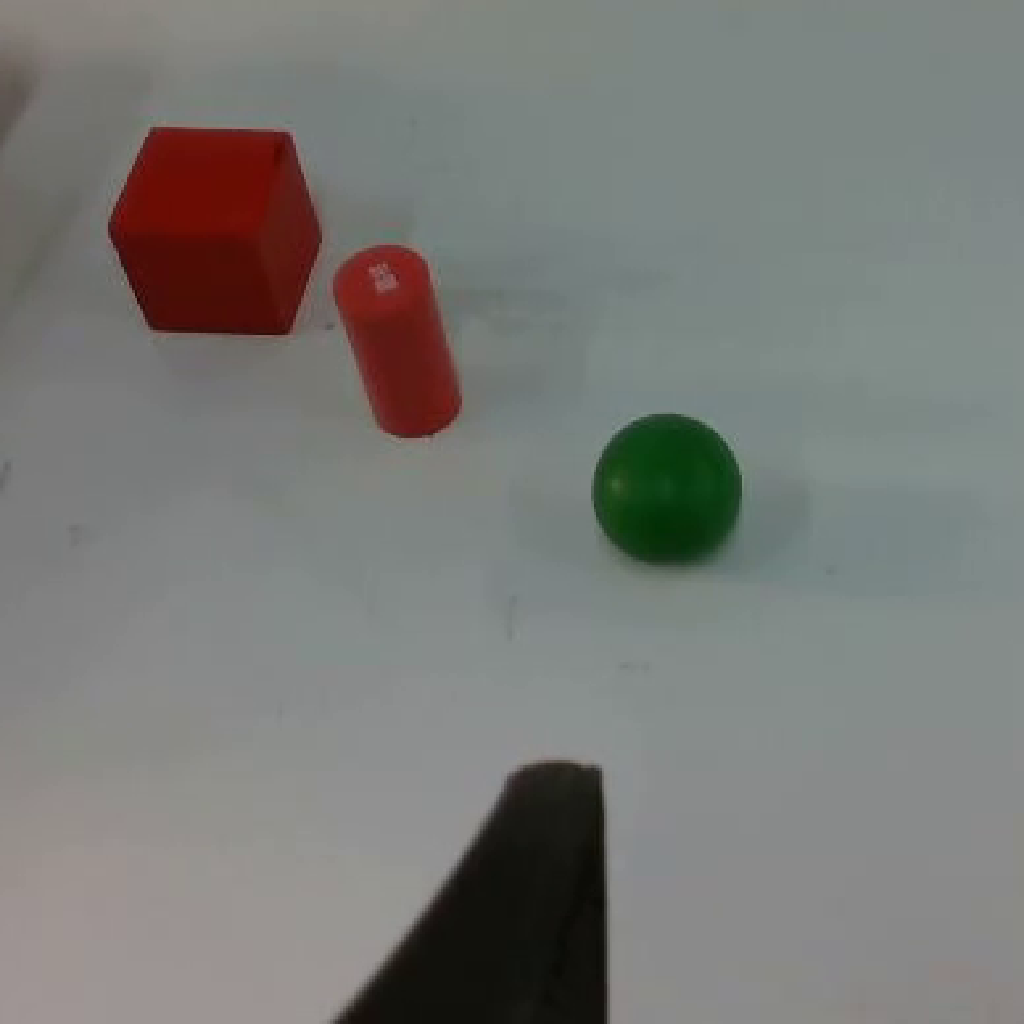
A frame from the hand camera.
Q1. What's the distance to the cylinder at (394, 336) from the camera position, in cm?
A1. approx. 47.8 centimetres

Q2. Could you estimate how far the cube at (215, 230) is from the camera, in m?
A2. approx. 0.508 metres

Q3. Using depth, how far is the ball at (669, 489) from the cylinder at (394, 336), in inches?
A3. approx. 3.8 inches

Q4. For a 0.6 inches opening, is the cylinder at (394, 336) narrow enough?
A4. nope

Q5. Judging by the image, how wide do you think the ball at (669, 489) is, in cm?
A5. approx. 4.4 centimetres

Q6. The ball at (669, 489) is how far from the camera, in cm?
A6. approx. 45.4 centimetres

